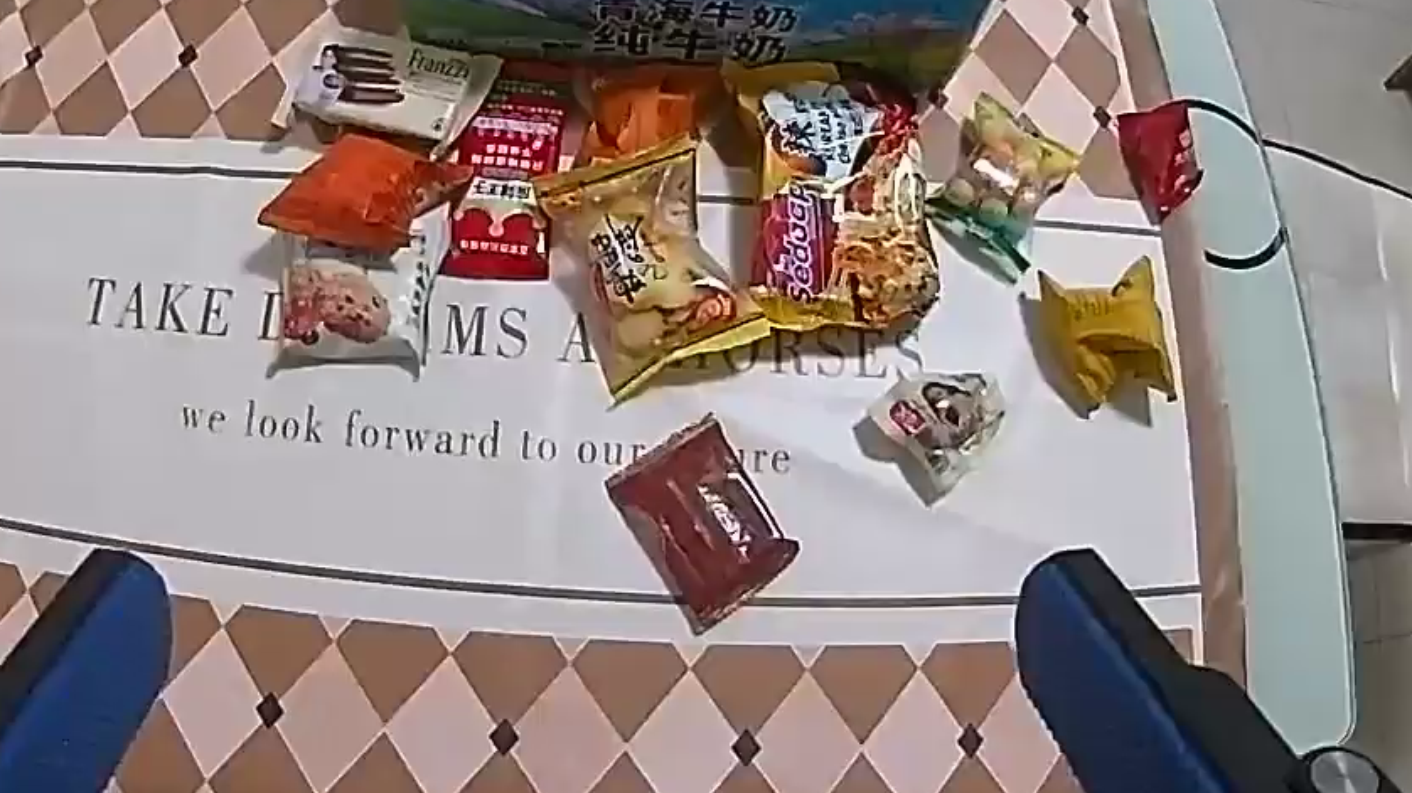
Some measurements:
If you cropped rows off the bottom of the photo one at a time, which of the dark red snack packet at (688, 495) or the yellow wrapper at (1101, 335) would disappear first? Answer: The dark red snack packet.
Cropping away the half of the image with the yellow wrapper, which half would be kept, left or right? Answer: Left.
If I want to set a napkin beside the dark red snack packet at (688, 495) on the side facing the yellow wrapper, which side of the dark red snack packet at (688, 495) is that in the image, right or left? Answer: Right.
Measuring in pixels up from the bottom edge of the photo, is the dark red snack packet at (688, 495) at a greater height than the yellow wrapper? Answer: No.
